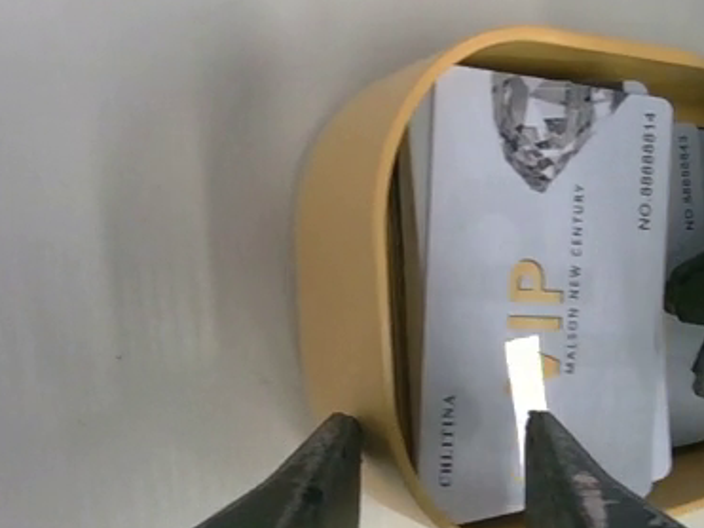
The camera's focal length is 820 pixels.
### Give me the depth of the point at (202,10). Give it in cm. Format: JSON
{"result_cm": 16.7}

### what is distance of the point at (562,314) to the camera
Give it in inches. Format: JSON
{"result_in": 6.4}

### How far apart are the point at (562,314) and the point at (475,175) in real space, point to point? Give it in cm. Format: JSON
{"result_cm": 3.3}

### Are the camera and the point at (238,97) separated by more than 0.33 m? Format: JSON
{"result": false}

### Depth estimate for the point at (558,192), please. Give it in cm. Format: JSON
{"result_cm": 16.4}

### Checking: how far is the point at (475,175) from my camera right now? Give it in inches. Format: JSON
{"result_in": 6.3}

